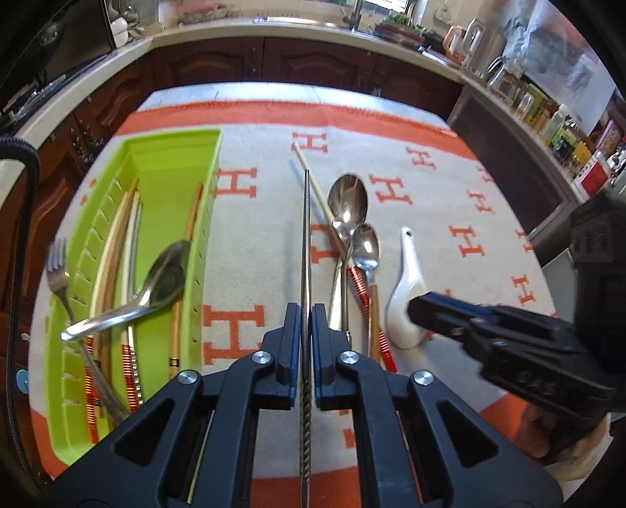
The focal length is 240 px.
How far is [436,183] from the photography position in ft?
0.978

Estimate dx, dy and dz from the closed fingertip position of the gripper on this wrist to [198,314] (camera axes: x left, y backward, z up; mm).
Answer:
(76, -20, -14)

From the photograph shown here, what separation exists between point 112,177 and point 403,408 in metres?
0.281

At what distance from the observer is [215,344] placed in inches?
5.98

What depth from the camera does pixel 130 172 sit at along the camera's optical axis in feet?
0.675

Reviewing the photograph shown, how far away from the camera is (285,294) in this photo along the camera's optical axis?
0.182m

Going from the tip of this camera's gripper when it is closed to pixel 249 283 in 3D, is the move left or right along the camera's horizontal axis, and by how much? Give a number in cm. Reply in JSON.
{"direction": "left", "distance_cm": 4.5}

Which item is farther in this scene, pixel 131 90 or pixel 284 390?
pixel 131 90

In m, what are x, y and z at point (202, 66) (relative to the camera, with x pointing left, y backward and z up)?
(0.327, -0.546, 0.560)

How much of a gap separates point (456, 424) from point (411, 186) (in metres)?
0.282

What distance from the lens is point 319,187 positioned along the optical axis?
0.249m

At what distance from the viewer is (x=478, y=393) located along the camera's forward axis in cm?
15.0

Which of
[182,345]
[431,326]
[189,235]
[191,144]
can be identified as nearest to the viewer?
[182,345]

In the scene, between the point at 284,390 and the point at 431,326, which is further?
the point at 431,326

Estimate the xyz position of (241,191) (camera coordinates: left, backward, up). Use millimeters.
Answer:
(66, -230, 54)

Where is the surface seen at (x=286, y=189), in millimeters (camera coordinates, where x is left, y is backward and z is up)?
(21, -241, 57)

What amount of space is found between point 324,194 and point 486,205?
0.274 meters

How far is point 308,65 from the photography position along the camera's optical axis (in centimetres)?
61.2

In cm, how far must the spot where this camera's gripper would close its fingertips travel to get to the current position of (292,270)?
6.5

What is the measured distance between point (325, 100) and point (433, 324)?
1.355 ft

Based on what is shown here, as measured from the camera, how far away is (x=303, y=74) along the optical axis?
2.093ft

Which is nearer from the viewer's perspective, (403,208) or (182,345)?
(182,345)

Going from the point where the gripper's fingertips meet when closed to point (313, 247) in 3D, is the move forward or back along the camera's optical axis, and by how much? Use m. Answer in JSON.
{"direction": "forward", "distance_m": 0.078}

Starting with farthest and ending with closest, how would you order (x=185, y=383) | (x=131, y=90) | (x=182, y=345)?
(x=131, y=90) → (x=182, y=345) → (x=185, y=383)

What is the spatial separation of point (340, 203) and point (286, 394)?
0.584 ft

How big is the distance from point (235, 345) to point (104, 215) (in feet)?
0.566

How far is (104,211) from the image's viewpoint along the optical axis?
0.164m
